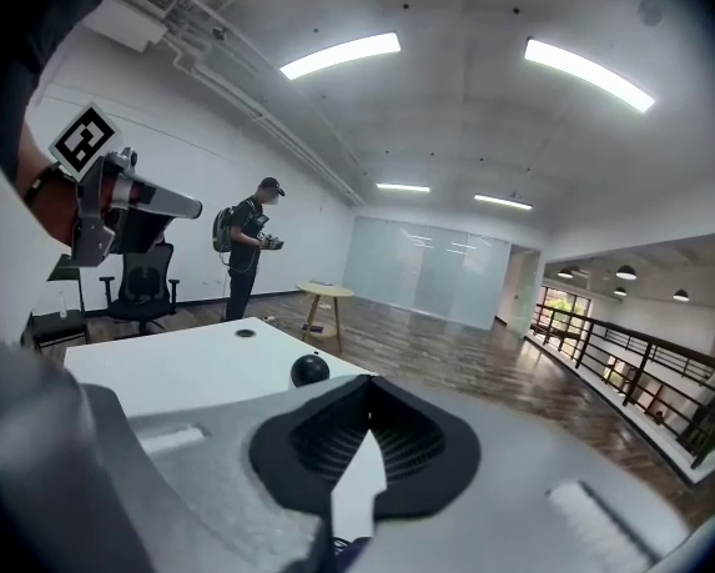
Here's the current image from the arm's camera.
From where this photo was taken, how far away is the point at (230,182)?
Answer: 7.1 feet.
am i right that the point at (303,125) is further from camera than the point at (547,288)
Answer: Nope.
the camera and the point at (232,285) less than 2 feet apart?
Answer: Nope.
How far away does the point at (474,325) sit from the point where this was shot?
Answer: 12.2 feet.
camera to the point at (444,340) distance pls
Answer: 8.9 feet.
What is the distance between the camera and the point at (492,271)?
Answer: 11.7 feet.
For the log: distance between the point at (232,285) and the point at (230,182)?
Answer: 5.6 feet.
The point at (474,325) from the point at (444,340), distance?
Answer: 5.3 feet.
